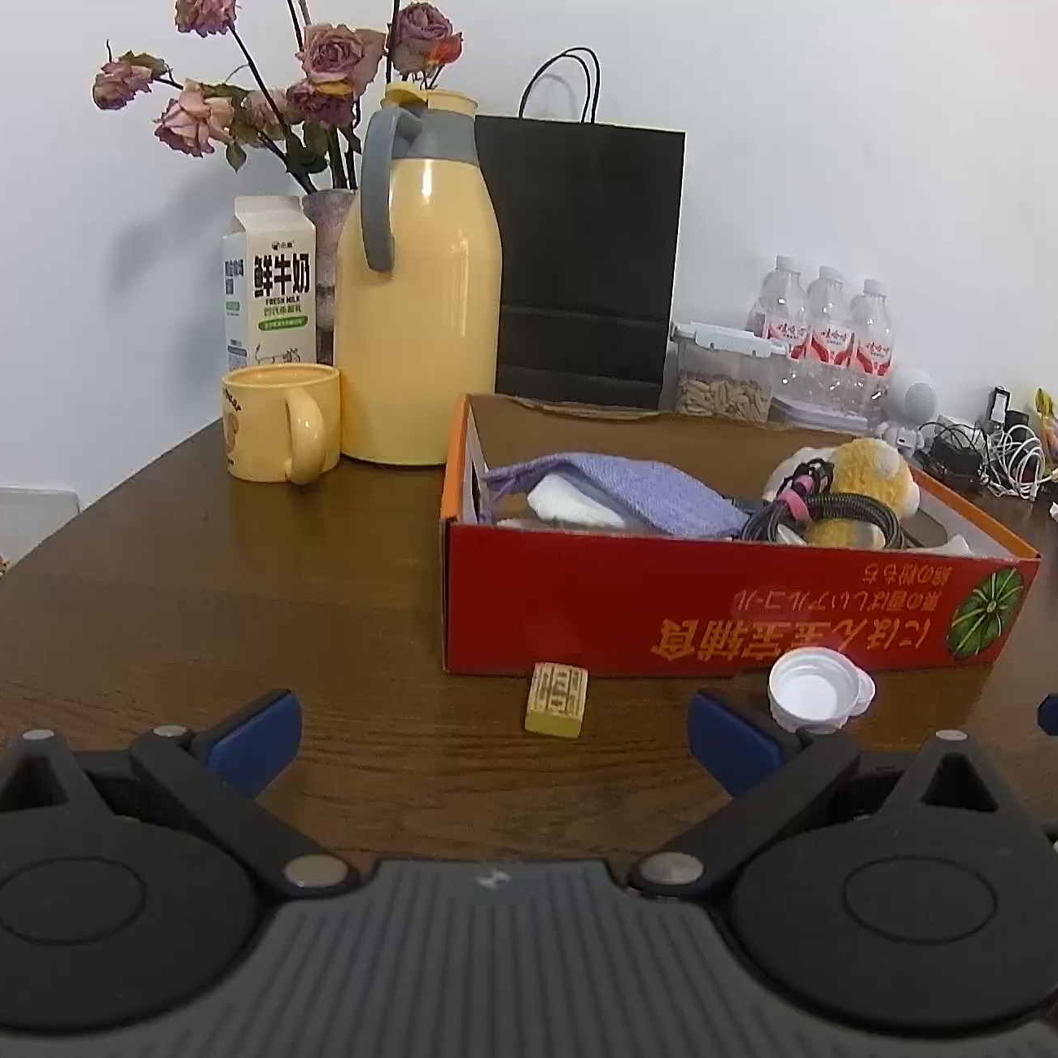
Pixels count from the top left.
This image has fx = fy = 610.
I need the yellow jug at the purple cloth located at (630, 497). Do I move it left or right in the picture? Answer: Right.
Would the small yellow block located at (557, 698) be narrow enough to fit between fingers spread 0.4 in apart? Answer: No.
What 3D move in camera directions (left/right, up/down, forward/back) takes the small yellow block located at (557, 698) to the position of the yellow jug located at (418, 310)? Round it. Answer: 3 in to the left, 9 in up, 8 in forward.
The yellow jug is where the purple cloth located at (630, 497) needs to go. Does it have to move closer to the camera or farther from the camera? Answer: Farther.
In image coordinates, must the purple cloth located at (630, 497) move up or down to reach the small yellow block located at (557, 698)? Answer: Down.
